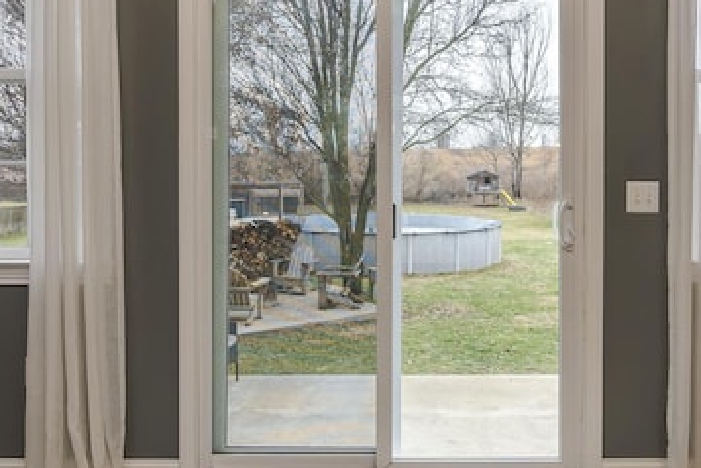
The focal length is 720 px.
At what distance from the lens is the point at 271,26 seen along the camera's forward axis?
2.86 metres

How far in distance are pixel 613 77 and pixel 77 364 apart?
2.30 meters

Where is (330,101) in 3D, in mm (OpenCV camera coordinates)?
(-78, -539, 2880)

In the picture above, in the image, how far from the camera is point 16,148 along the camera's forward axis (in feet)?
9.63

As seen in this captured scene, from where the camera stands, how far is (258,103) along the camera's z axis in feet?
9.50

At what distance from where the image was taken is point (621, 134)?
8.96ft

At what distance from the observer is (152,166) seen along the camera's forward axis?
9.33 feet

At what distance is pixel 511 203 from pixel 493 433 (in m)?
0.94

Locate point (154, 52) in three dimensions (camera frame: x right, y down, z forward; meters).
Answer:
(-0.76, -0.71, 2.80)

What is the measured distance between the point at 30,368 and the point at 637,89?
253 cm

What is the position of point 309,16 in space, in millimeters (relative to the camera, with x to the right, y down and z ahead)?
(-165, -877, 2849)

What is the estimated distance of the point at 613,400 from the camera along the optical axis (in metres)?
2.83

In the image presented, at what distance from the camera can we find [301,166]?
2916 millimetres

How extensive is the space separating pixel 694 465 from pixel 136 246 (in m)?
2.30

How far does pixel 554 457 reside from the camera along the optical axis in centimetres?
291

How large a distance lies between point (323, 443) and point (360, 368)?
0.33 metres

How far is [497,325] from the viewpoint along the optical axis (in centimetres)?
293

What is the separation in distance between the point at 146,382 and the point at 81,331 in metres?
0.33
